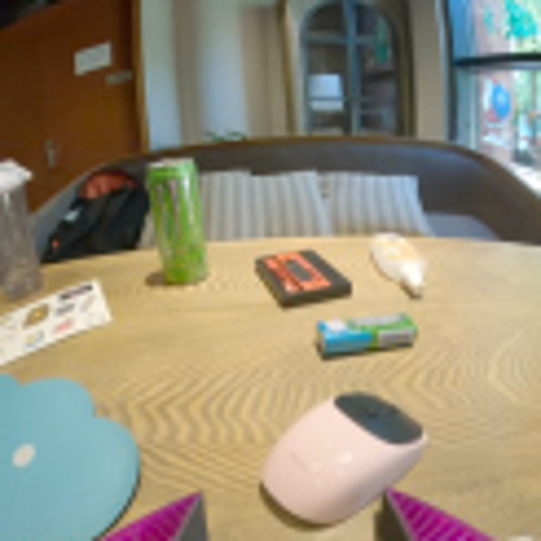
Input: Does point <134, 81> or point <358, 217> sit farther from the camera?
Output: point <134, 81>
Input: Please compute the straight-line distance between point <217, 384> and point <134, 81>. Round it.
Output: 3.1 m
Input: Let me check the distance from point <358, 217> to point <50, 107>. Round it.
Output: 2.8 m
